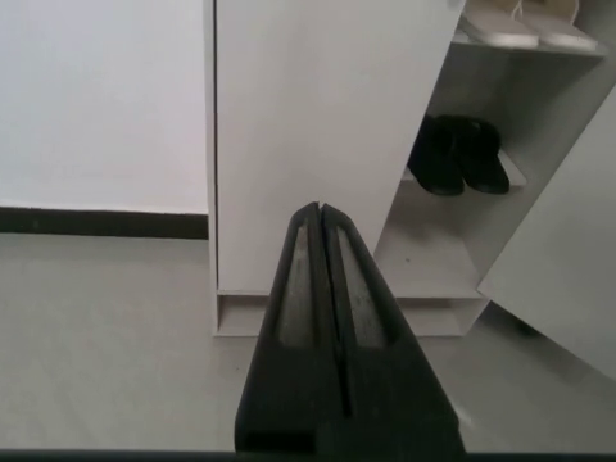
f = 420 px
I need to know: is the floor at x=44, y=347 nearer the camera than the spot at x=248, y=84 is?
No.
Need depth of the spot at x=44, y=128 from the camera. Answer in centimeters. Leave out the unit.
71.4
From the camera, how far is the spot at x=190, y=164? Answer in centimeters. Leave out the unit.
79.9
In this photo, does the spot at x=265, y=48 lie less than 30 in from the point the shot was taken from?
Yes.
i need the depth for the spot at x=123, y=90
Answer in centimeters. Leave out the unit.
68.8
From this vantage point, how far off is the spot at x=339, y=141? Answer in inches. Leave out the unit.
19.3
